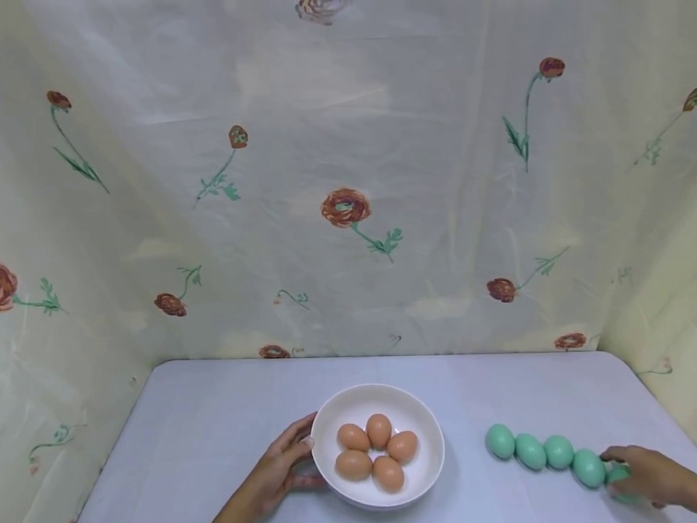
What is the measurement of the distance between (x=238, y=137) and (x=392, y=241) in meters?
0.289

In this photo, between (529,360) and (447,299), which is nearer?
(447,299)

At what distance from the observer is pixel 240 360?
0.809 metres

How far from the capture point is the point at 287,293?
677 mm

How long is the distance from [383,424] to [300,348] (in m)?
0.250

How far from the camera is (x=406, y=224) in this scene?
1.939ft

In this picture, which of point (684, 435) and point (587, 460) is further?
point (684, 435)

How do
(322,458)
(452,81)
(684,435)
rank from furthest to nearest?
(684,435), (322,458), (452,81)

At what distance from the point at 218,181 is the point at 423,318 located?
468 millimetres

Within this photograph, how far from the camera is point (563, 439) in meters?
0.632

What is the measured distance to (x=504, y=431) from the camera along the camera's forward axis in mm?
640

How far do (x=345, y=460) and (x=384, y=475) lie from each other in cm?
6.4

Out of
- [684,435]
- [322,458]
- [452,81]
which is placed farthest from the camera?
[684,435]

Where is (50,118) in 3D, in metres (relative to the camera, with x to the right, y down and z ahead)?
(-0.384, -0.203, 0.462)

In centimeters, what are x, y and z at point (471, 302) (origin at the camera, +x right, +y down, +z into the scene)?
(23.0, 8.7, 70.9)

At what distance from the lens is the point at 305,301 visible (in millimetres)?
695

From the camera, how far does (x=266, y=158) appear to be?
499 mm

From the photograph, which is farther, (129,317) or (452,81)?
(129,317)

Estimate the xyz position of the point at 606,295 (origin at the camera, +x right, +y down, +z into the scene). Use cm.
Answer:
(47.6, 7.1, 70.7)

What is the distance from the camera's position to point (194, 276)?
2.128 feet

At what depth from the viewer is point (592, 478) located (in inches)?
23.29

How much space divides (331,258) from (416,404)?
0.306 m

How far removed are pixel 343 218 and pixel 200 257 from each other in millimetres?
257
